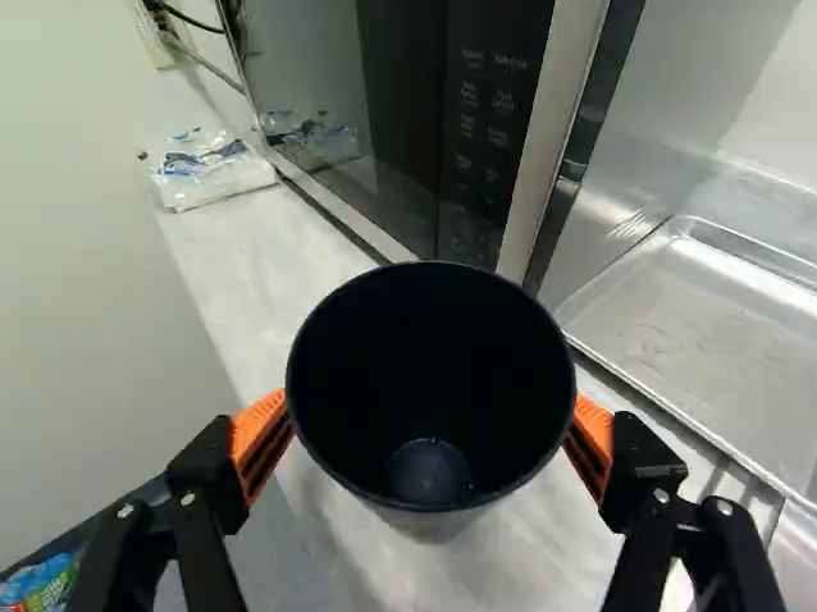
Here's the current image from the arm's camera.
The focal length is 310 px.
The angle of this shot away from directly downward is 42°.
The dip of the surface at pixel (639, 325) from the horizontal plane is 5°.
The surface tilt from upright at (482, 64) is 3°.
